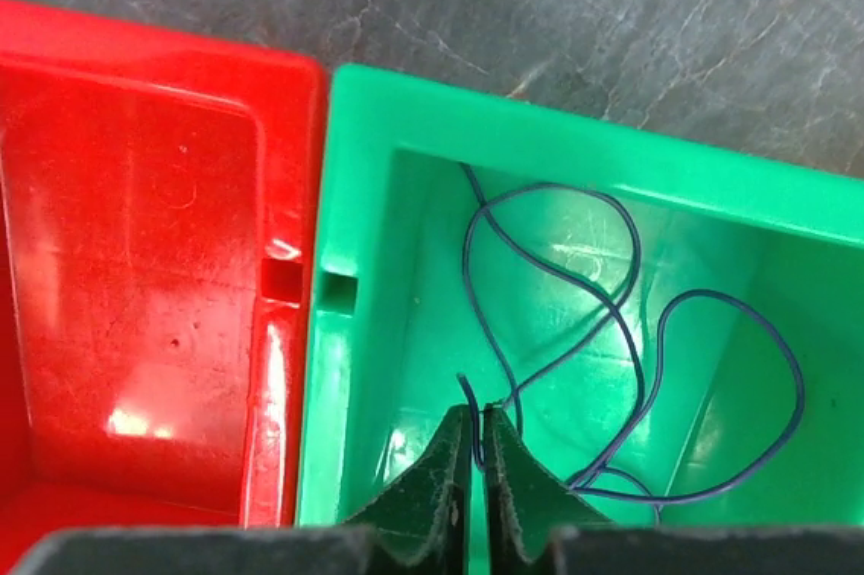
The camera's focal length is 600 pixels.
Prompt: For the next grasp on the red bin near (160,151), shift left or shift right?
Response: The answer is left.

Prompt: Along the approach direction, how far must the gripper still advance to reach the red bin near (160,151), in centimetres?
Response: About 6.8 cm.

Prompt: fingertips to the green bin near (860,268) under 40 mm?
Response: no

